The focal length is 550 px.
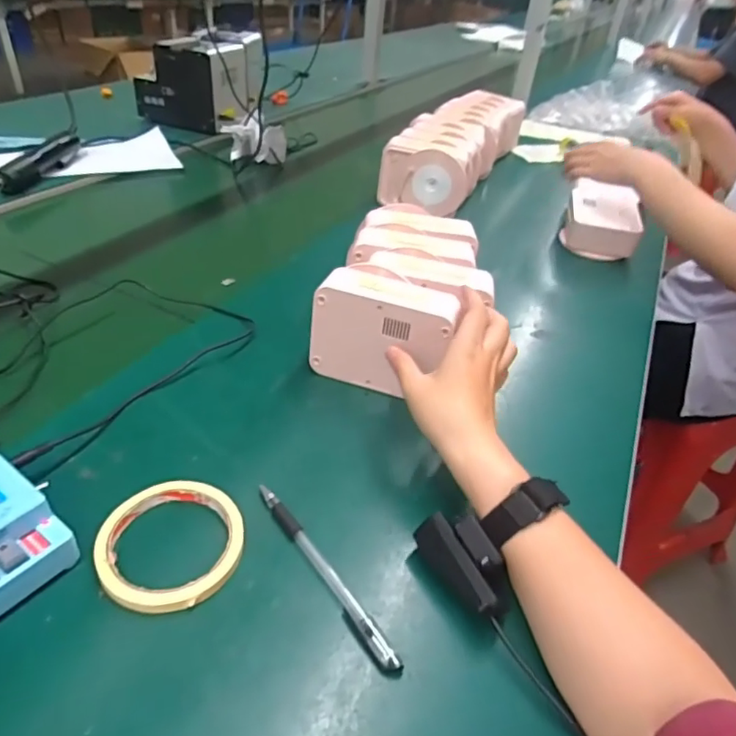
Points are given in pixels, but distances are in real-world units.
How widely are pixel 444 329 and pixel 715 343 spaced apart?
656 millimetres

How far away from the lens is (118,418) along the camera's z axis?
18.09 inches

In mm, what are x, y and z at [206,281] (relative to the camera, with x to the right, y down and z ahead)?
(-195, -105, 666)

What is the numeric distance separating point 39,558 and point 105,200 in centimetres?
72.7

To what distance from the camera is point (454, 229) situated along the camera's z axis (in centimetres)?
60.3

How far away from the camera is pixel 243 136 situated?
0.981 metres

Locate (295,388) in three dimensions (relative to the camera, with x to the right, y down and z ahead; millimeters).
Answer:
(-68, 19, 512)

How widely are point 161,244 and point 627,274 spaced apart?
0.660m

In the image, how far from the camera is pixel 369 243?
0.554 meters

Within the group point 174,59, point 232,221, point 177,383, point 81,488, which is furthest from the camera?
point 174,59

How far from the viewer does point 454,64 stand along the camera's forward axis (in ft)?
6.775

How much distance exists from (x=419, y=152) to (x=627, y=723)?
72.5cm

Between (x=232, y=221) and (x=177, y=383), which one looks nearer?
(x=177, y=383)

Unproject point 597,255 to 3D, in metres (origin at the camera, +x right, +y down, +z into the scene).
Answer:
(0.337, -0.165, 0.812)

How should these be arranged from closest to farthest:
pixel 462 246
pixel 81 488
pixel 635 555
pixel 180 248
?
1. pixel 81 488
2. pixel 462 246
3. pixel 180 248
4. pixel 635 555

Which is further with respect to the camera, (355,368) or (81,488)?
(355,368)

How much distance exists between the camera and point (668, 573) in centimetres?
131.2

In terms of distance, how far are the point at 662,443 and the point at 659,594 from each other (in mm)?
512

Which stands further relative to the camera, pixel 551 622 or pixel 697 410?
pixel 697 410

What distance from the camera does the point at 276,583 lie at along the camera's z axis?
1.193 feet

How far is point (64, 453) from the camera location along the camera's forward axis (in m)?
0.420

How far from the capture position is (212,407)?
481 mm

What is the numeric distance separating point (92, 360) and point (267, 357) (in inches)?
6.75
